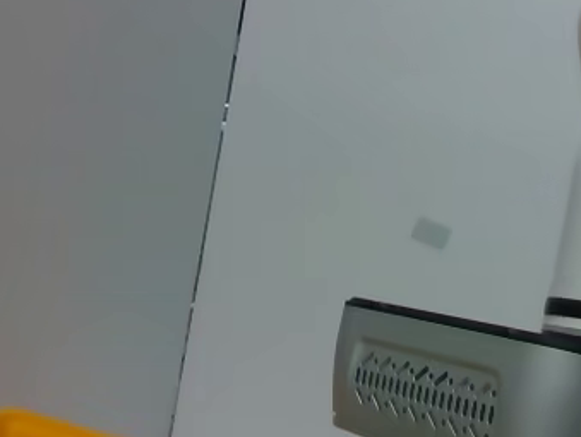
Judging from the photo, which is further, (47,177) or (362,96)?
(362,96)

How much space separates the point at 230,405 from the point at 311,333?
100 mm

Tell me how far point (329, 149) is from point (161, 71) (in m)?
0.17

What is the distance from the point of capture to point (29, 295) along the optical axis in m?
0.70

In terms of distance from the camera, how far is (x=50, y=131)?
0.69m

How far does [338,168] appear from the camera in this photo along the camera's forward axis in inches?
35.60

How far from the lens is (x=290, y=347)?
2.987ft

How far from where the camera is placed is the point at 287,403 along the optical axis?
908 mm

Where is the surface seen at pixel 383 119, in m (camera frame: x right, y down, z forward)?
(0.079, -0.085, 0.895)

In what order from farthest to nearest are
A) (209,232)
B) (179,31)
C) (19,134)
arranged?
(209,232), (179,31), (19,134)

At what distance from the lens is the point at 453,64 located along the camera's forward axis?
0.88 meters

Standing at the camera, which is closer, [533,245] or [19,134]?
[19,134]

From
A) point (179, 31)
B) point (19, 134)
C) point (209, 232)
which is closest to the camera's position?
point (19, 134)

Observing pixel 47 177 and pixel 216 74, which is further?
pixel 216 74

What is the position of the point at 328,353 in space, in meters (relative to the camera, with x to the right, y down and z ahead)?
(0.033, 0.117, 0.898)

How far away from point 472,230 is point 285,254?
0.538 feet

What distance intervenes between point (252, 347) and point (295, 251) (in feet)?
0.31

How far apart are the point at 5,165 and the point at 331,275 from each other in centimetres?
33.9

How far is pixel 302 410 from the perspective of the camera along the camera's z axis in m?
0.90

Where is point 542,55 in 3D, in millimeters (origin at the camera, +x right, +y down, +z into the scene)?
(204, -132, 856)

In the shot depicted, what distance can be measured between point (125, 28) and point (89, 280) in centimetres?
18.5

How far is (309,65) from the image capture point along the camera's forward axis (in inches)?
36.11

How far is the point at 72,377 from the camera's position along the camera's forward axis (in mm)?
762
